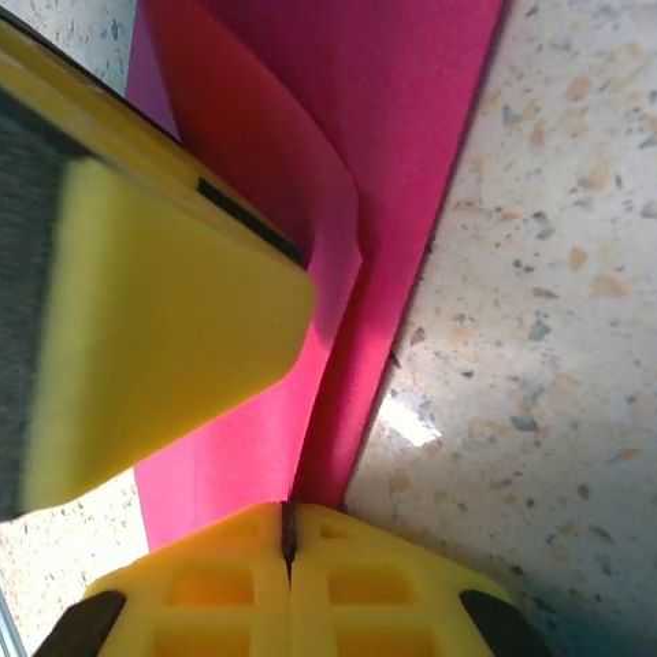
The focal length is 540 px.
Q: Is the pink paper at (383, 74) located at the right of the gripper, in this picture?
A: Yes
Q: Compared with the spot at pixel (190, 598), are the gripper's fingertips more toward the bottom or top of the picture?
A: Top
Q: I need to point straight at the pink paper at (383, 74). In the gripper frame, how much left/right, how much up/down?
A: 0.5 inches right and 2.8 inches up
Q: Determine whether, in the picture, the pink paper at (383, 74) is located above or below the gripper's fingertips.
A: Above
